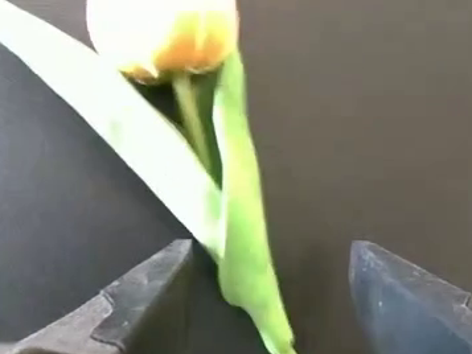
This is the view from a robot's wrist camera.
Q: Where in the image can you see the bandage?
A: No bandage in view
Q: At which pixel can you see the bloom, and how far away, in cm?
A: (163, 7), 9.3 cm
